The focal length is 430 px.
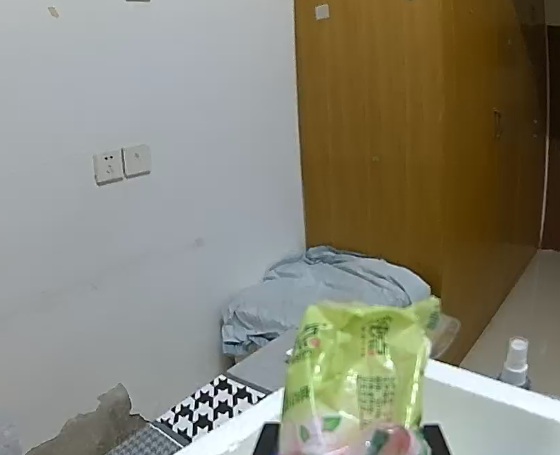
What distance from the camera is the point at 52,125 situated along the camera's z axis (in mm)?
948

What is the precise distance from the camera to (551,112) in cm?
299.7

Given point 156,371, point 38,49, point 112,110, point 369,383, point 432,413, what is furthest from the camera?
point 156,371

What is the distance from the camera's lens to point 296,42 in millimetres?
1565

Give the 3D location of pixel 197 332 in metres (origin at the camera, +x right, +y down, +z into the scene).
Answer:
(-0.278, 0.336, 1.353)

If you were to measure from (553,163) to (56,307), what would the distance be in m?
3.651

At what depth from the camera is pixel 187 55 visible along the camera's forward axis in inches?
48.27

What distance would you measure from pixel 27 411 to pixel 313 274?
3.504 ft

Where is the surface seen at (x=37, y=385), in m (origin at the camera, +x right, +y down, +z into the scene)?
(-0.664, 0.366, 0.937)

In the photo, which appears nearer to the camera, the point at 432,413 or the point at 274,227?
the point at 432,413

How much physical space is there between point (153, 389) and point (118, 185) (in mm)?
628

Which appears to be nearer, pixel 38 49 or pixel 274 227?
pixel 38 49

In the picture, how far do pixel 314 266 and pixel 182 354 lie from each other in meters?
0.591

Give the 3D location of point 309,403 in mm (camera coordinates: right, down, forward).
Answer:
(6, 42, 96)

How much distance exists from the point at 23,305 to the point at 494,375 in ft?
5.924

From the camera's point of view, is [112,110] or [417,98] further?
[417,98]

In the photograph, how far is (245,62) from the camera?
55.11 inches

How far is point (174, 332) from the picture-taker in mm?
1283

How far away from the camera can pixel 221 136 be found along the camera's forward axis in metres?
1.362

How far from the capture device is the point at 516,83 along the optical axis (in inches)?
79.86

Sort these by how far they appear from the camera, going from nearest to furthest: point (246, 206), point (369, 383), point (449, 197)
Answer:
1. point (369, 383)
2. point (449, 197)
3. point (246, 206)

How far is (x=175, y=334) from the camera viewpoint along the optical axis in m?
1.283

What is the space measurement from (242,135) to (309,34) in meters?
0.495
